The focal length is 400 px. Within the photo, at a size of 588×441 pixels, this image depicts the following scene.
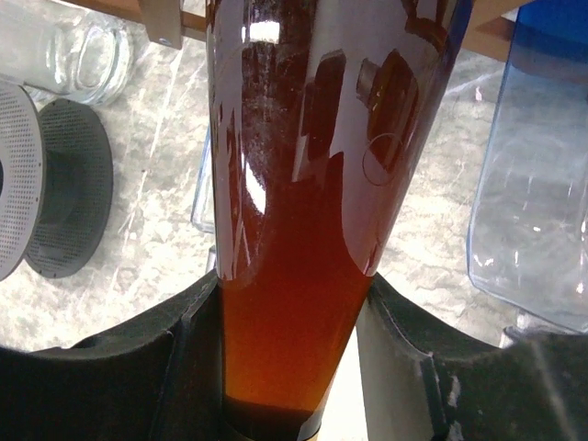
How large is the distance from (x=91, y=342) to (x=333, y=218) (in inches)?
2.13

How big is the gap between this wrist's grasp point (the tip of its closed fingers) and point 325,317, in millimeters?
47

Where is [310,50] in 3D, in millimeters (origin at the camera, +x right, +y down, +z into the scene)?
(3, -33, 78)

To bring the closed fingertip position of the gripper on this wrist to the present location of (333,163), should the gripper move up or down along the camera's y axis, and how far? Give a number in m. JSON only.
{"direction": "up", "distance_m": 0.030}

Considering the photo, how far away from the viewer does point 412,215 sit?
0.244m

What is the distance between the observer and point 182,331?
0.084 metres

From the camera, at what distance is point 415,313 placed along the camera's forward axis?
3.58 inches

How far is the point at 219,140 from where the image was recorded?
0.093m

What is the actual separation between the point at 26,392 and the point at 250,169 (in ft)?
0.188

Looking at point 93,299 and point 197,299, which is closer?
point 197,299

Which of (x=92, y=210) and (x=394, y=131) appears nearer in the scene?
(x=394, y=131)

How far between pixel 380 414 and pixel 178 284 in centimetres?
28.8

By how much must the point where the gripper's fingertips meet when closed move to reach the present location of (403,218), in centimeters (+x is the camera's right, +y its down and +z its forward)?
(6.8, -1.9, 9.8)

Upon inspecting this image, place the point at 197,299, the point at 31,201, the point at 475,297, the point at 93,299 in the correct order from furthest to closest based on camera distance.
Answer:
1. the point at 93,299
2. the point at 31,201
3. the point at 475,297
4. the point at 197,299

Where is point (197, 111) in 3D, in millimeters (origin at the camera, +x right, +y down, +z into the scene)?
(-83, -93, 345)

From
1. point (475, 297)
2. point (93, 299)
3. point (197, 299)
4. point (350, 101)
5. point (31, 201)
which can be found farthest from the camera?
point (93, 299)

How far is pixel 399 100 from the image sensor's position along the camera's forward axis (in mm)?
81

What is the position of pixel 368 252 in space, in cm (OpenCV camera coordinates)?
(1.9, 0.8, 9.8)

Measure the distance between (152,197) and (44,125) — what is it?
208 millimetres

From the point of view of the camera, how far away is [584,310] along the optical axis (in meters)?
0.121

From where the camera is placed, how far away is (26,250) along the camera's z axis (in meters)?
0.359

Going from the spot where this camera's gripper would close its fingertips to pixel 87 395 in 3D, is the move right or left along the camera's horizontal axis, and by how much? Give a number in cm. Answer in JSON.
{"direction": "left", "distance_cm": 2.8}

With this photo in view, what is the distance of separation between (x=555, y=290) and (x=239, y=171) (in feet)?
0.364

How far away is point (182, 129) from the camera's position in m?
0.355

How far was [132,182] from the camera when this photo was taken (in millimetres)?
386

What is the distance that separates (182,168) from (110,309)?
6.35 inches
